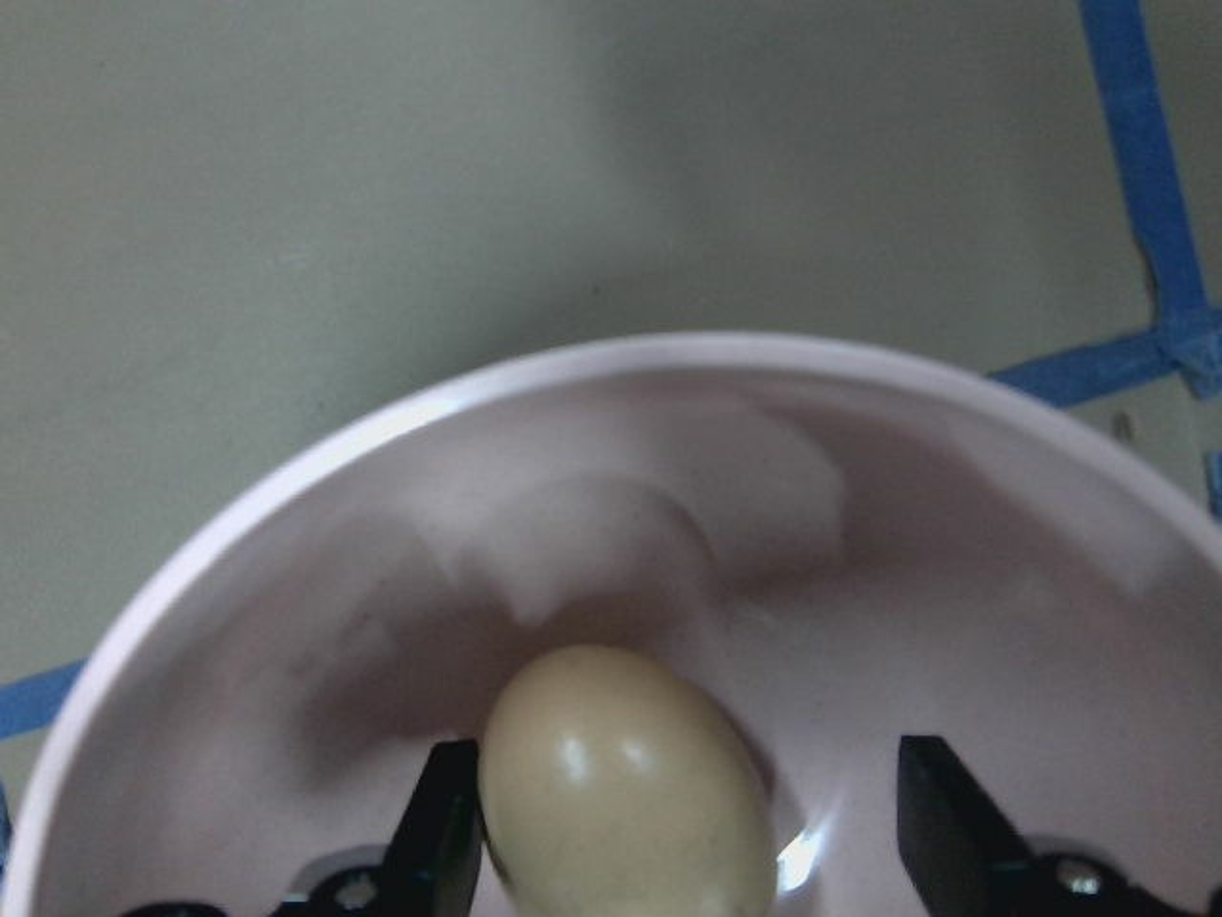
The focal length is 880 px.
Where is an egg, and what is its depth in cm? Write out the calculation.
Pixel: (621, 793)
Endpoints: (480, 781), (758, 781)
Size in pixels = 758 − 480 = 278 px
Physical size ≈ 4.4 cm
Depth = focal length × physical size ÷ size in pixels = 880 × 4.4 ÷ 278 = 13.9 cm
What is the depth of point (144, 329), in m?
0.153
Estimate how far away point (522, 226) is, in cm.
15.1
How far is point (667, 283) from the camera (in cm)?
15.3
